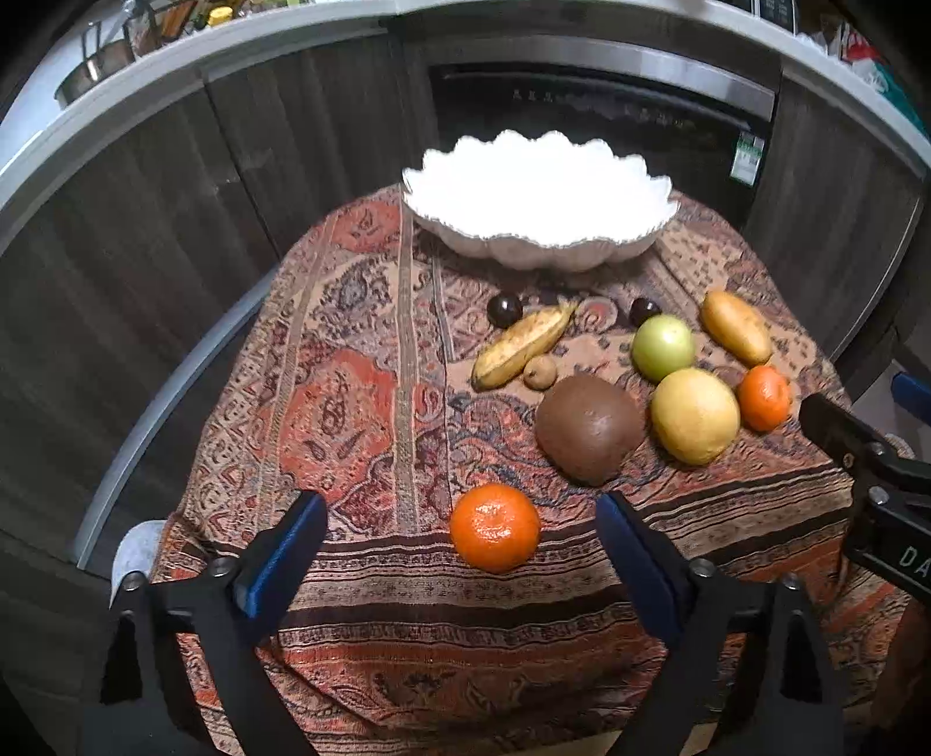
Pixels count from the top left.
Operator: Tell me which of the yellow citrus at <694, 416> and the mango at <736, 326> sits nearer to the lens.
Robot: the yellow citrus
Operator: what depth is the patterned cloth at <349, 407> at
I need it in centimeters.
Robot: 24.9 cm
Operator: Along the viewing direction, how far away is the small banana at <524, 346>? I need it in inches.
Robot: 9.4 in
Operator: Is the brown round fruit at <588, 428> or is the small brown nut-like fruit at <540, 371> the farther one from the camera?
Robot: the small brown nut-like fruit
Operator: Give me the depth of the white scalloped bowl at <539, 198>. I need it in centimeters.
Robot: 38.2 cm
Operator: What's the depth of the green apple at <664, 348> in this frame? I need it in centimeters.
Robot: 21.3 cm
